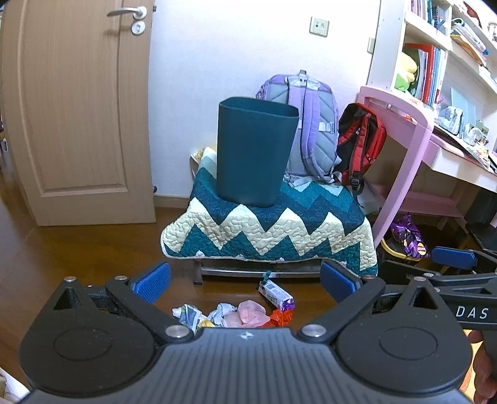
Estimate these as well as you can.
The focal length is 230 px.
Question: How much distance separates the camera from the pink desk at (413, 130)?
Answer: Roughly 596 millimetres

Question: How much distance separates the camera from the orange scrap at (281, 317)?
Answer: Roughly 743 millimetres

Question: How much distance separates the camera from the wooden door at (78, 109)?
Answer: Roughly 709 millimetres

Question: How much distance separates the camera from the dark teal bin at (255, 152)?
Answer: Roughly 604 millimetres

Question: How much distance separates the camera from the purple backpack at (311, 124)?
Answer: Roughly 829 millimetres

